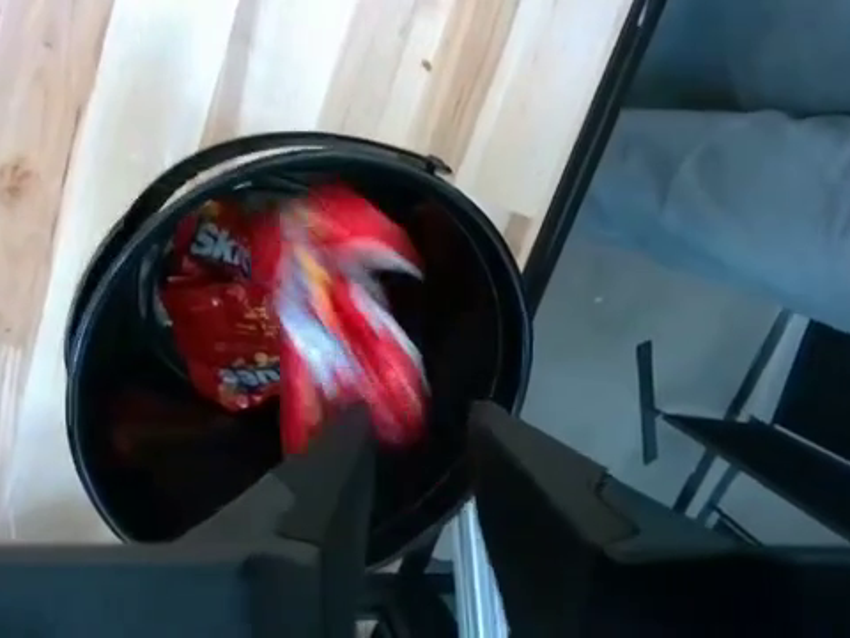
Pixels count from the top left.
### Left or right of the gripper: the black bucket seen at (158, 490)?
That's left.

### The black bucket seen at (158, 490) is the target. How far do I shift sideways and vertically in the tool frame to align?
The gripper should go 79 millimetres left and 58 millimetres down.

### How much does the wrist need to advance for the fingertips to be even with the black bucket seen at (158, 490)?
Roughly 58 millimetres ahead of the tips.

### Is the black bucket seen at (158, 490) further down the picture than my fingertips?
Yes.

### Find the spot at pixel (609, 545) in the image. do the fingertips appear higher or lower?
In the image, the fingertips appear higher than the spot at pixel (609, 545).

